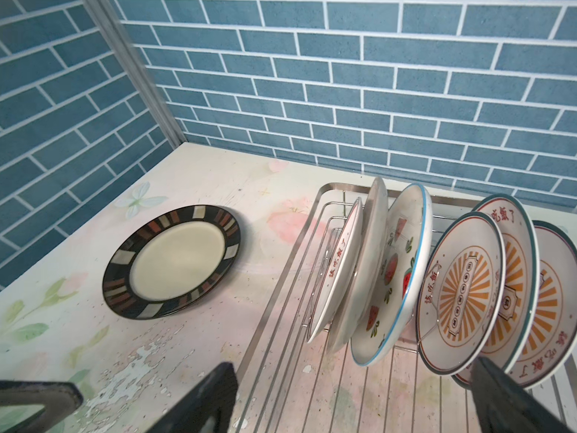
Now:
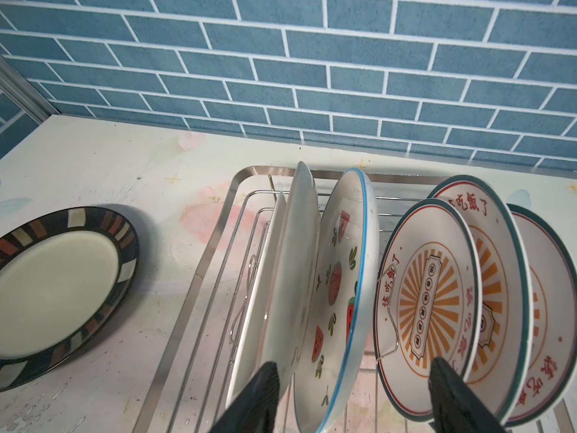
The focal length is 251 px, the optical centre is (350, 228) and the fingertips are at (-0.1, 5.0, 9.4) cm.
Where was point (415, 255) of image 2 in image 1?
[455, 259]
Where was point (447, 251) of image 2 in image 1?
[483, 250]
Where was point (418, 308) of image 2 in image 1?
[456, 297]
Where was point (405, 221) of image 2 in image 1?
[452, 229]
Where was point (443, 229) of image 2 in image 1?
[481, 234]
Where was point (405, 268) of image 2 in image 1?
[446, 271]
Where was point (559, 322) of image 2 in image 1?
[570, 303]
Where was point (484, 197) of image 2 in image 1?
[512, 208]
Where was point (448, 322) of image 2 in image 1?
[480, 300]
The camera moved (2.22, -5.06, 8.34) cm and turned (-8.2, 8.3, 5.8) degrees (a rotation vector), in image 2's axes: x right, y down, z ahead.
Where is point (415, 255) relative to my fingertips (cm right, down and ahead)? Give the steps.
Match in image 1: (455, 259)
Lens distortion: small
Without the rotation = (455, 259) rotated by (8.2, -8.3, -5.8) degrees = (415, 214)
Disparity in y = 214 - 255 = -41 px
Pixels from centre = 214 - 228 = -14 px
Depth = (focal length · move down - pixels from centre · move ahead) / disparity = (251 · (-5.06) - (-14) · 8.34) / (-41) = (-1270.06 - (-116.76)) / (-41) = -1153.3 / (-41) = 28.1 cm
Right of the camera ≈ 7.3 cm
Down from the camera ≈ 2.7 cm
From the fingertips = (right, down, depth) - fingertips = (7.3, 2.7, 28.1) - (-0.1, 5.0, 9.4) = (7.4, -2.3, 18.7) cm
Between the fingers? no
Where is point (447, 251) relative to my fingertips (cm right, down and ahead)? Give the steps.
Match in image 1: (483, 250)
Lens distortion: small
Without the rotation = (483, 250) rotated by (8.2, -8.3, -5.8) degrees = (439, 203)
Disparity in y = 203 - 251 = -48 px
Pixels from centre = 203 - 228 = -25 px
Depth = (focal length · move down - pixels from centre · move ahead) / disparity = (251 · (-5.06) - (-25) · 8.34) / (-48) = (-1270.06 - (-208.5)) / (-48) = -1061.56 / (-48) = 22.1 cm
Right of the camera ≈ 8.6 cm
Down from the camera ≈ 1.8 cm
From the fingertips = (right, down, depth) - fingertips = (8.6, 1.8, 22.1) - (-0.1, 5.0, 9.4) = (8.7, -3.2, 12.7) cm
Between the fingers? no
